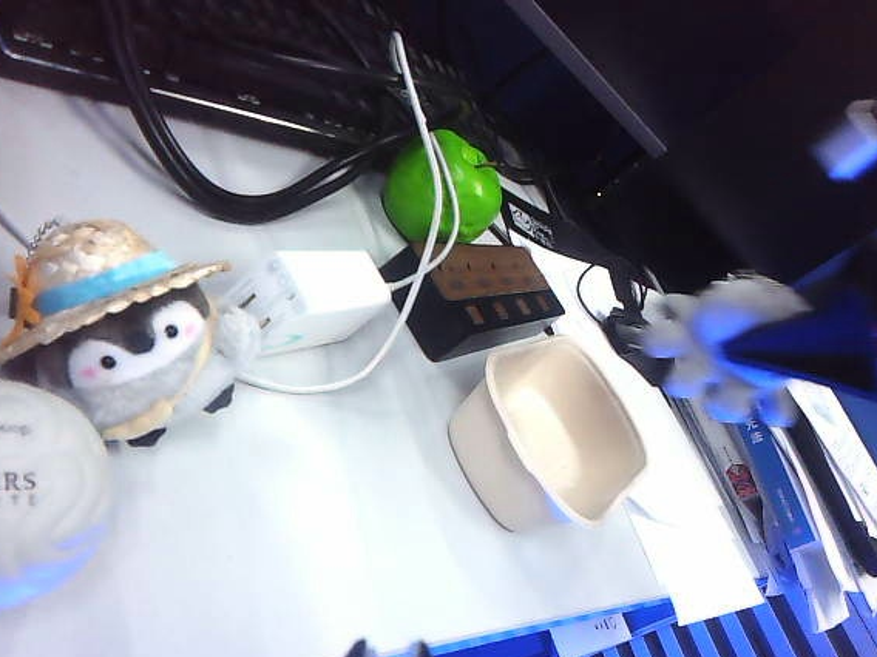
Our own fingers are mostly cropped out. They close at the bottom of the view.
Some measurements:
### Measured only along the gripper's pointing direction, how far away from the fingertips is the white adapter?
21.2 centimetres

### Check whether the white adapter lies right of the TCP.
no

